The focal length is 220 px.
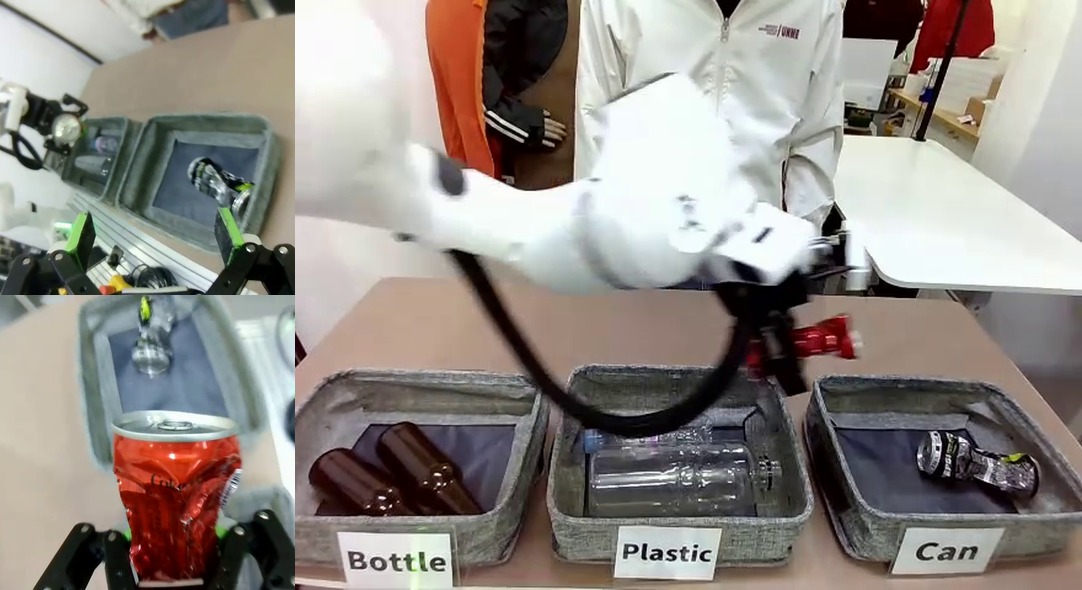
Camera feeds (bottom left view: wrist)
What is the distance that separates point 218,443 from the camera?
0.089 m

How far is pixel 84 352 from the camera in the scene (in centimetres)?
31.4

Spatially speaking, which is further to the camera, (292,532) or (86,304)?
(86,304)

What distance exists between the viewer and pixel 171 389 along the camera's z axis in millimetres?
338

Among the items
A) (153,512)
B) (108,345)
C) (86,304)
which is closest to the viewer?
(153,512)

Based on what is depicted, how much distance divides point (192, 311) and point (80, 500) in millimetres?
379

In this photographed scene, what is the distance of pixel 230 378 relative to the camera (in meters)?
0.319

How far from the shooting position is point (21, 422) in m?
0.383

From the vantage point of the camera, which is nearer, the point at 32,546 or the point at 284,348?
the point at 32,546

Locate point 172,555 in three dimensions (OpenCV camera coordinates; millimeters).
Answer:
(12, 51, 91)

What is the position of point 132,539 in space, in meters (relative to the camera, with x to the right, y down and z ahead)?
(-0.006, 0.045, 0.097)

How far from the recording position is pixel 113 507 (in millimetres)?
329

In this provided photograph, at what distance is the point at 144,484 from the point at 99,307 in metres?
0.355

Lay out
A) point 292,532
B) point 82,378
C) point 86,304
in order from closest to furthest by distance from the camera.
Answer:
1. point 292,532
2. point 82,378
3. point 86,304

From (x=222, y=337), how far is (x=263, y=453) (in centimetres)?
19.0

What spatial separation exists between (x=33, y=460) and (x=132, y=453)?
0.341 metres

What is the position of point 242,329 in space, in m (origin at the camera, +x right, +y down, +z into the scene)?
(0.249, -0.292, 0.488)

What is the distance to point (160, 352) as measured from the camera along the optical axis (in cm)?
31.8

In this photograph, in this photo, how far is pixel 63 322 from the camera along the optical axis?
40.9 centimetres

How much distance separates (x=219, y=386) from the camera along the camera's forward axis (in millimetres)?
323

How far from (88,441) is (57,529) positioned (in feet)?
0.603

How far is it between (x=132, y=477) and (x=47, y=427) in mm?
332
